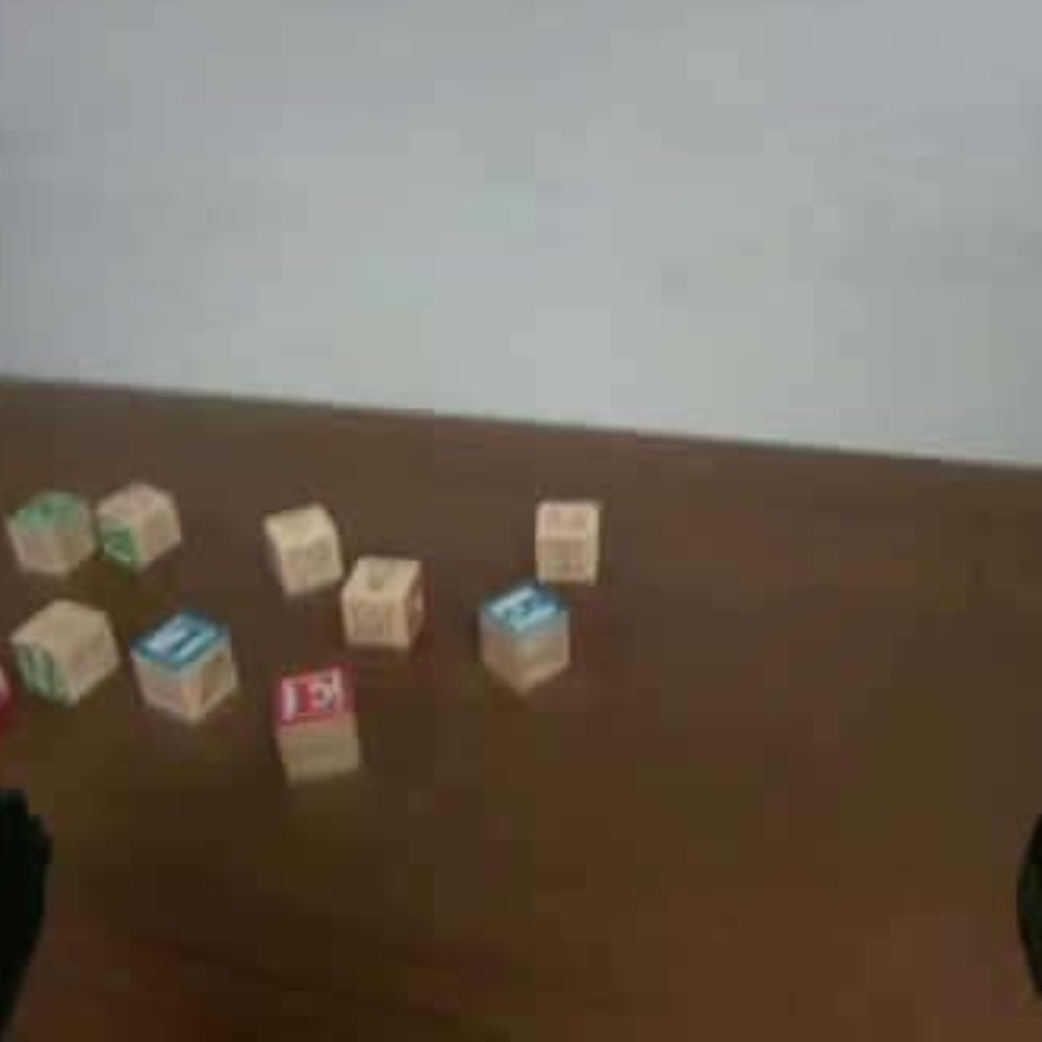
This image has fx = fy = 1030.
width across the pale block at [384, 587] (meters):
0.04
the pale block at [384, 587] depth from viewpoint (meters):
0.47
